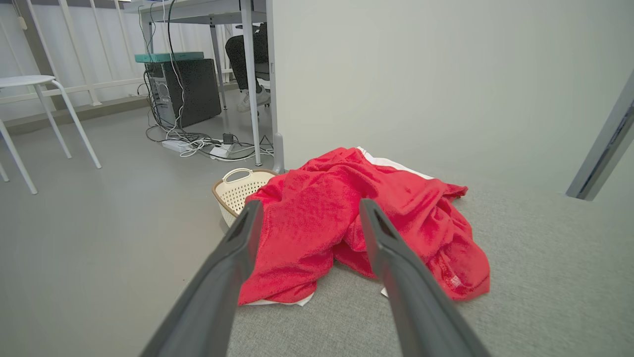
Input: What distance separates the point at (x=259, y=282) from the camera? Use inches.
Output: about 8.8in
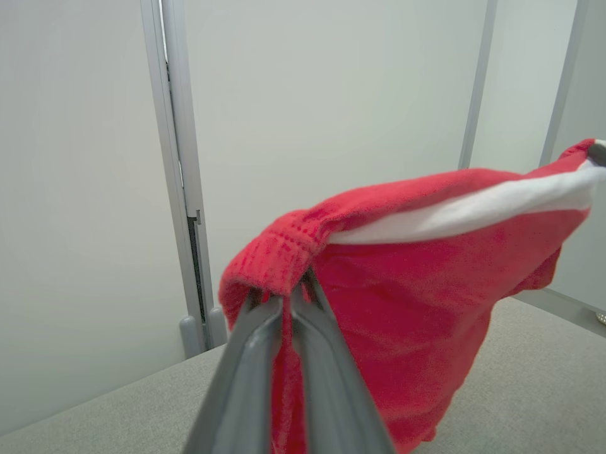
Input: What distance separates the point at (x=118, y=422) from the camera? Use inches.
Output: about 13.5in
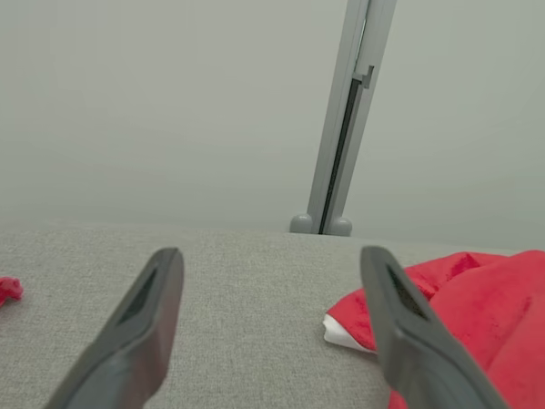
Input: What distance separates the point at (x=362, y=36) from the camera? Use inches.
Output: about 27.0in
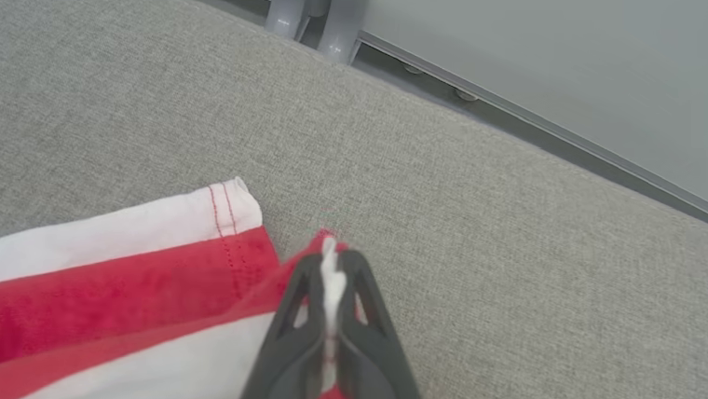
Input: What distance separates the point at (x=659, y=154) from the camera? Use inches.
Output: about 21.7in
